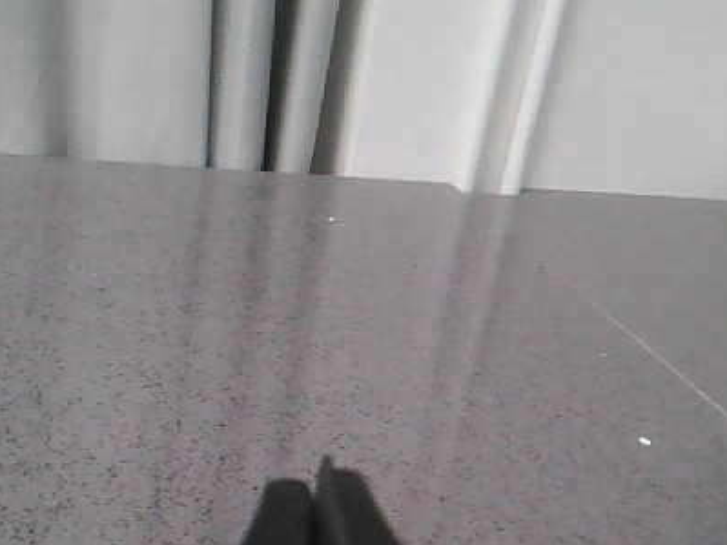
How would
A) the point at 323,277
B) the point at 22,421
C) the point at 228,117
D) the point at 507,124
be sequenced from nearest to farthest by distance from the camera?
the point at 22,421, the point at 323,277, the point at 228,117, the point at 507,124

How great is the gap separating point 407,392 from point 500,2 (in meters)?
0.44

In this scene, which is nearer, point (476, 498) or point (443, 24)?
point (476, 498)

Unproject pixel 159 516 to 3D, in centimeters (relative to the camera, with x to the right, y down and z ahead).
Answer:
(-8.2, 9.8, 35.3)

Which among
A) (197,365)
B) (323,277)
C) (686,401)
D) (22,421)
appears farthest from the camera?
(323,277)

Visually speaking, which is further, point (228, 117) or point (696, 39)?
point (696, 39)

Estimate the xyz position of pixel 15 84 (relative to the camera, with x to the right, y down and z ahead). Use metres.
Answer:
(-0.285, -0.154, 0.727)

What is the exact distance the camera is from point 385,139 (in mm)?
833

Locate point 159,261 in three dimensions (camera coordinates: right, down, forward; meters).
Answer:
(-0.136, -0.007, 0.589)

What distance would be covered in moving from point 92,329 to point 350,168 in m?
0.40

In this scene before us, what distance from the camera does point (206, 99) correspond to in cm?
77.4

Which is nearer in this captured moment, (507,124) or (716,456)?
(716,456)

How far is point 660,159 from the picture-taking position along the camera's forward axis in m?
0.92

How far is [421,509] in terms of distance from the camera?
38.7cm

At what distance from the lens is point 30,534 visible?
1.085 feet

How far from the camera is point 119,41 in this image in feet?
2.41

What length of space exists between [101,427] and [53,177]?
36.1 cm

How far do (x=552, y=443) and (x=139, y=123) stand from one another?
1.562ft

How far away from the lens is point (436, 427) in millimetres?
451

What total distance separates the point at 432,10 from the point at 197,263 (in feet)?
1.11

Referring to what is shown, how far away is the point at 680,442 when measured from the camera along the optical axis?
1.574 feet

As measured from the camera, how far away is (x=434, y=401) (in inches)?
18.68

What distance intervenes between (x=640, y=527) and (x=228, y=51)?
524 mm
